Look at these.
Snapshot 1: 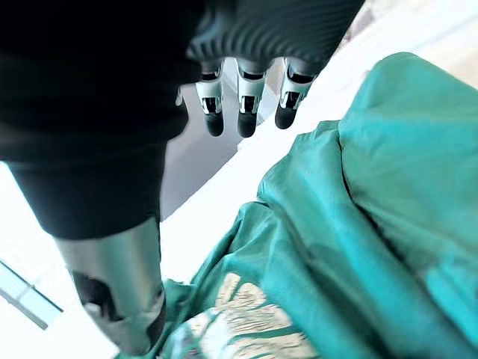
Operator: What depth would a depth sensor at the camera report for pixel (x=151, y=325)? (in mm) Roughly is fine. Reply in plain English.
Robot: Maybe 79mm.
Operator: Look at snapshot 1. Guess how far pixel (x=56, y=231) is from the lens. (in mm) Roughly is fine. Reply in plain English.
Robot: Around 57mm.
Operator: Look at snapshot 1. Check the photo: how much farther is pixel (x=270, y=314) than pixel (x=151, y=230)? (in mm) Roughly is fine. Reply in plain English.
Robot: Pixel (x=270, y=314) is farther by 113mm.
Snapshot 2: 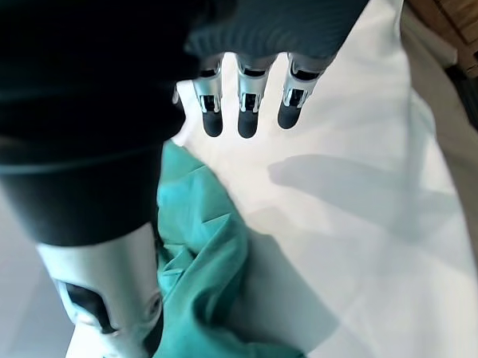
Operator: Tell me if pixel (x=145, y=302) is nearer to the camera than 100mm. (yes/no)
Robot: Yes
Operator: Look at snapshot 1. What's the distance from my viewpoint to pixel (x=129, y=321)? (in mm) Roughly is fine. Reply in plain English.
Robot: That's 73mm.
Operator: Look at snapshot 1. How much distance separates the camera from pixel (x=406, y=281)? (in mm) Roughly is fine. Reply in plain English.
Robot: Approximately 141mm.
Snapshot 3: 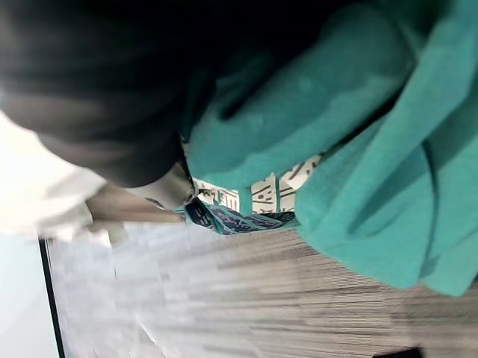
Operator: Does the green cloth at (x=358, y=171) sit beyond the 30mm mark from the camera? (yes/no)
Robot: Yes
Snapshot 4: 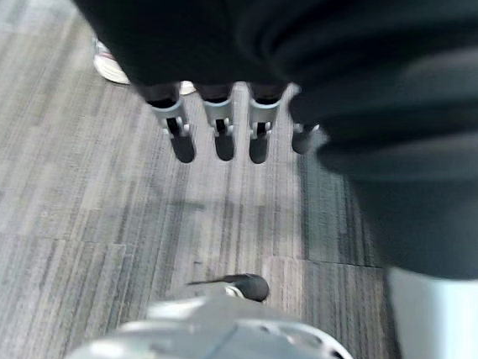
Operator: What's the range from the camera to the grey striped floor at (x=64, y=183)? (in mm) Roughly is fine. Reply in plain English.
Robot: The camera is 572mm from the grey striped floor at (x=64, y=183).
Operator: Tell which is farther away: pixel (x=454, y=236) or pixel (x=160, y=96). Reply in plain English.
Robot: My answer is pixel (x=160, y=96).
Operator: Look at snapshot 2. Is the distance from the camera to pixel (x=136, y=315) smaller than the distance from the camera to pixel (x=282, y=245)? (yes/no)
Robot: Yes
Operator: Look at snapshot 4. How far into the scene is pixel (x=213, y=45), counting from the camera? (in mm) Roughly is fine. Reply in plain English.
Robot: Close to 71mm.
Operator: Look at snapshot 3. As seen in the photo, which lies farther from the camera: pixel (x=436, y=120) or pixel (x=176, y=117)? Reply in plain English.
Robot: That's pixel (x=176, y=117).
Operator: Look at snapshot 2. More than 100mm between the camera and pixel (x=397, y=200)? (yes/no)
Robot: Yes
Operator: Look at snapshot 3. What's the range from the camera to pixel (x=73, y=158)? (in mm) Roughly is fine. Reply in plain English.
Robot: Its depth is about 67mm.
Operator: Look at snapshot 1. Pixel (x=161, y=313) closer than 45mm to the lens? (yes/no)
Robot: No
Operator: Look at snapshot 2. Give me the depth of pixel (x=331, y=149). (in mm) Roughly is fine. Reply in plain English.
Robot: Its depth is about 233mm.
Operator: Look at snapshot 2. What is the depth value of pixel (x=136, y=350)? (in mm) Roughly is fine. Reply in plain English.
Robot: About 82mm from the camera.
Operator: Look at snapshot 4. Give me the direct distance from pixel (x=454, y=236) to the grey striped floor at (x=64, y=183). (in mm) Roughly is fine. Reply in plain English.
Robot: I get 677mm.
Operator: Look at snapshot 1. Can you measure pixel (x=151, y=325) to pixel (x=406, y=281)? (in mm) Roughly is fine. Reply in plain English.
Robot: roughly 151mm
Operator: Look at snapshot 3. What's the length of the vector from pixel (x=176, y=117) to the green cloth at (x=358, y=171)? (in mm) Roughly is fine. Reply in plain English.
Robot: I'd say 59mm.
